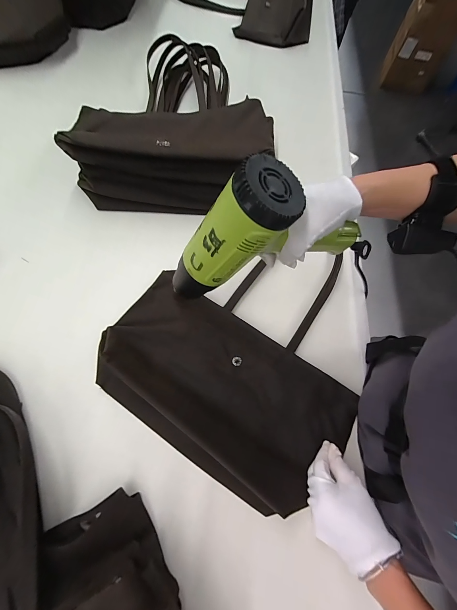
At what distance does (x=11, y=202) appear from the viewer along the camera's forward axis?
569 mm

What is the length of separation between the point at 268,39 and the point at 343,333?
863mm

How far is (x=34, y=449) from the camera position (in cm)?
39.5

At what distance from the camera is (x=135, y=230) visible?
0.549 m

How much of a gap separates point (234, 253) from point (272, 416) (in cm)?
27.8

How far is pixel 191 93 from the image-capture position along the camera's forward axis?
0.618 metres

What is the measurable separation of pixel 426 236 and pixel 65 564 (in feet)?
1.869

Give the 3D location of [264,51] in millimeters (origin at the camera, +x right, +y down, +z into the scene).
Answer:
(109, -766, 798)

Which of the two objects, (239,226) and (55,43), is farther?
(55,43)

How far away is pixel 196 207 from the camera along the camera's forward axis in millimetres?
552

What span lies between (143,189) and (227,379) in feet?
1.321

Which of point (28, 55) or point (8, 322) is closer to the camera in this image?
point (8, 322)

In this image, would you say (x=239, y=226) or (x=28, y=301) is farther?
(x=28, y=301)

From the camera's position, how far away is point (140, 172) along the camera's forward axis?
500mm

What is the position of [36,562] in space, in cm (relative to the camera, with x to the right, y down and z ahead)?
(-22.4, 30.0, 30.7)

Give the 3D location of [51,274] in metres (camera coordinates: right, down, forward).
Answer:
(-0.345, -0.060, 0.514)

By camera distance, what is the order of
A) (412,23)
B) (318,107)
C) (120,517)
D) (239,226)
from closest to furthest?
(239,226), (120,517), (318,107), (412,23)

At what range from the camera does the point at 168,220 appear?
55.6cm

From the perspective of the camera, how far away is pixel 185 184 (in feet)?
1.694

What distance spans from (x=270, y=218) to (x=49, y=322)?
1.527 feet

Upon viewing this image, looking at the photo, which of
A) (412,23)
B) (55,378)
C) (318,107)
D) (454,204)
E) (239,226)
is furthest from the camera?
(412,23)

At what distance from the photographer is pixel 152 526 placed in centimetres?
35.7

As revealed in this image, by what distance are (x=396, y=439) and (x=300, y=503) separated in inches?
6.06
